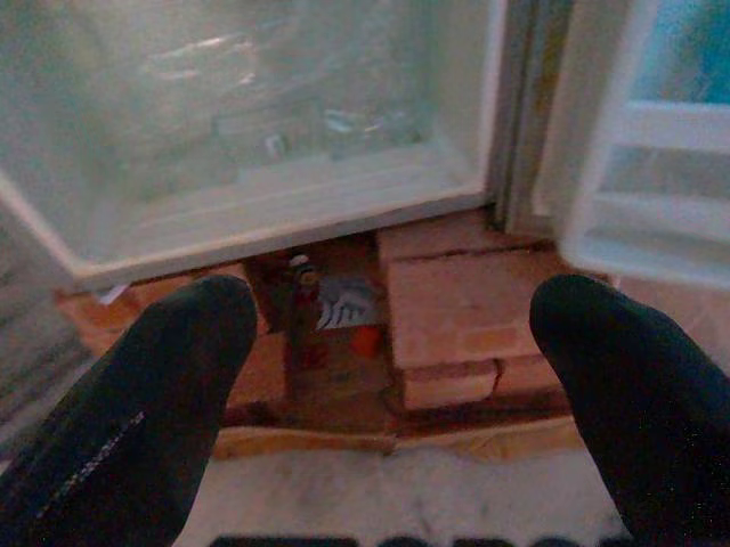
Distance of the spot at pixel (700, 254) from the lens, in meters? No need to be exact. Close to 0.30 m.
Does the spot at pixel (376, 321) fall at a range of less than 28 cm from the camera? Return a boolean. False
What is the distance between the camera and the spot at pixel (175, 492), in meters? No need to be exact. Approximately 0.07 m.
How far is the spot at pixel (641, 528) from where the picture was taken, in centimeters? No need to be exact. 7 cm from the camera.
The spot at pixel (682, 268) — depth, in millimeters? It's about 306 mm away.
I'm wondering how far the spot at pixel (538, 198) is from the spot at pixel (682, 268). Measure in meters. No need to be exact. approx 0.11 m
